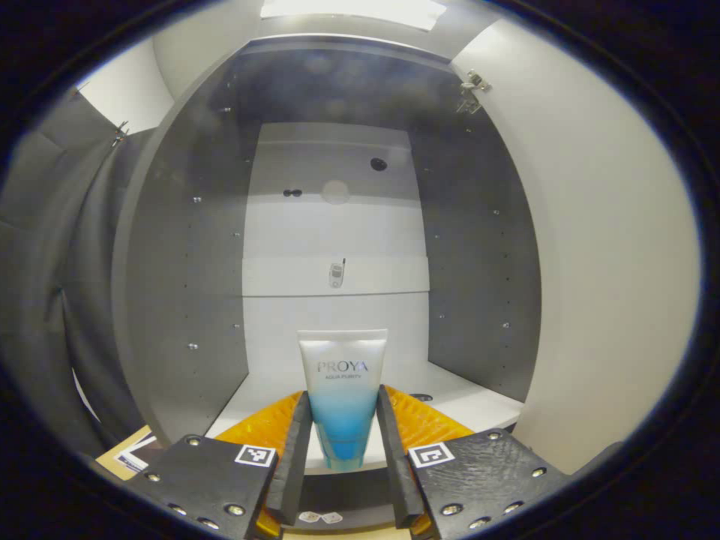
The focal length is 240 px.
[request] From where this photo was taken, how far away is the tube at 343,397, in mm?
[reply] ~116mm.
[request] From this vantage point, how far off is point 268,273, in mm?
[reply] ~434mm.
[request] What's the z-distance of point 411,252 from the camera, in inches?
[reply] ~19.5in.
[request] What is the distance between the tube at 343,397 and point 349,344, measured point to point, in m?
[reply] ~0.037m.
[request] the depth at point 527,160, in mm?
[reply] ~202mm.
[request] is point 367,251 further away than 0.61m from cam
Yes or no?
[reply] No.
